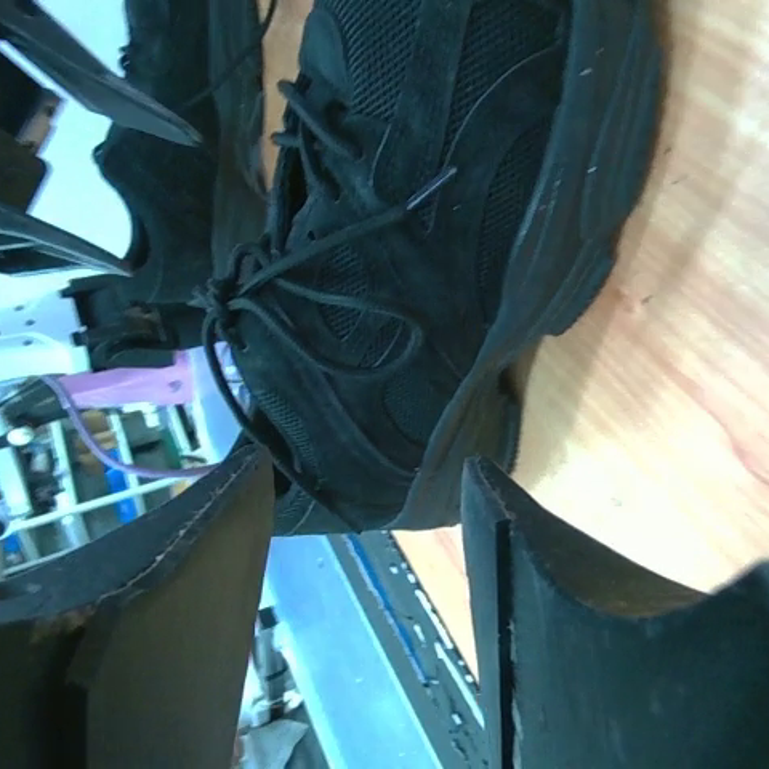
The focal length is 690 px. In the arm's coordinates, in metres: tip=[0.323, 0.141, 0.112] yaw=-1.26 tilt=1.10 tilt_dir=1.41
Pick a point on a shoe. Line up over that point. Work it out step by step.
Shoe: at (467, 135)
Going straight down, the gripper lands at: (686, 363)
Gap right in the image ≈ -0.038 m
Gap up in the image ≈ 0.062 m
Image right, in the arm's axes = (cos(yaw), sin(yaw)) = (cos(-1.26), sin(-1.26)) = (0.306, -0.952)
Image up, in the arm's axes = (-sin(yaw), cos(yaw)) = (0.952, 0.306)
Move = gap right * image right + gap up * image up = -0.038 * (0.306, -0.952) + 0.062 * (0.952, 0.306) = (0.047, 0.055) m
New position = tip + move = (0.323, 0.141) + (0.047, 0.055) = (0.370, 0.196) m
Distance to move = sqrt(0.047^2 + 0.055^2) = 0.072 m
Already lined up (within 0.02 m)? 0.072 >= 0.02, so no
